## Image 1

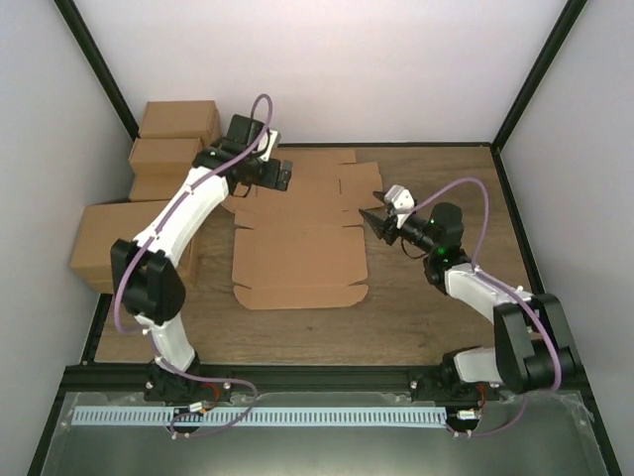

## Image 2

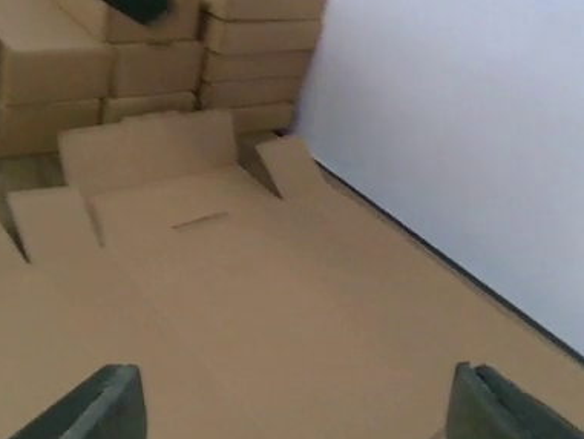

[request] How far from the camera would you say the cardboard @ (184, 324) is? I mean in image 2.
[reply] about 42 centimeters
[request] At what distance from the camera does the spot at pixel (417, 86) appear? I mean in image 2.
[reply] about 58 centimeters
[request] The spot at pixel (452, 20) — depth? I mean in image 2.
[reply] about 53 centimeters
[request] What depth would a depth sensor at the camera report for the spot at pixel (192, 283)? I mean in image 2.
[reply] about 45 centimeters
